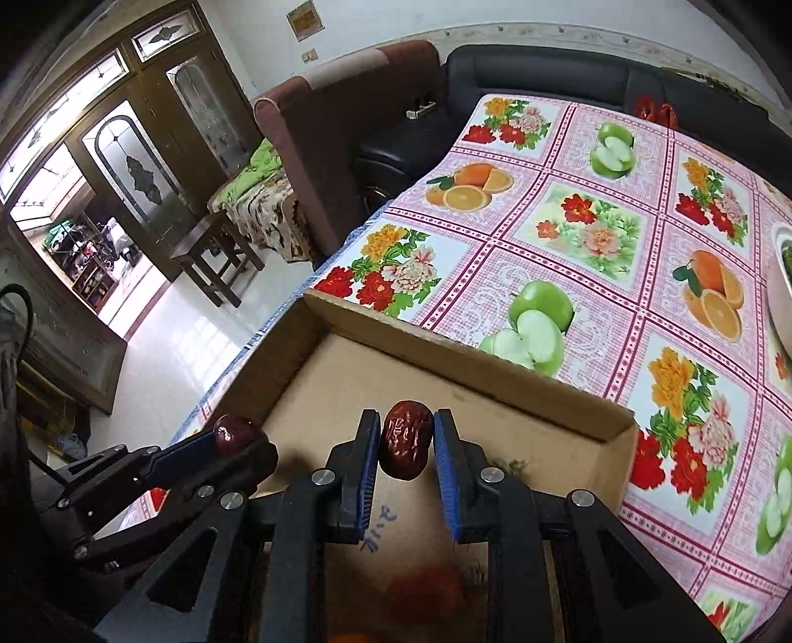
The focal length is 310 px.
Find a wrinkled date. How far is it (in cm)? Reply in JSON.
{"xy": [406, 439], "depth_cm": 10.9}
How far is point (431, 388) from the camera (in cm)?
17.0
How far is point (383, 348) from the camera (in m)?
0.184
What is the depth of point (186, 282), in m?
2.064
